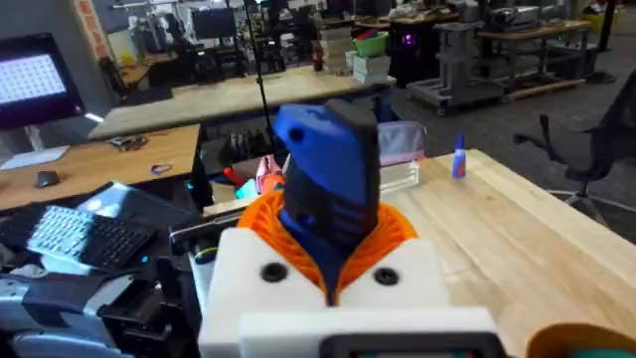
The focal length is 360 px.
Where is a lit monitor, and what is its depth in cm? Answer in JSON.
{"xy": [36, 81], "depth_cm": 167.2}
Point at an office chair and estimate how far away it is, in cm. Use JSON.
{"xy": [596, 158], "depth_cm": 161.4}
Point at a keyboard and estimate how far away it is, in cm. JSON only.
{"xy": [74, 231], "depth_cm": 85.2}
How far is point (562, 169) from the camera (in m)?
2.746
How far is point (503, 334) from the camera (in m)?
0.523
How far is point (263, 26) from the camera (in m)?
4.335
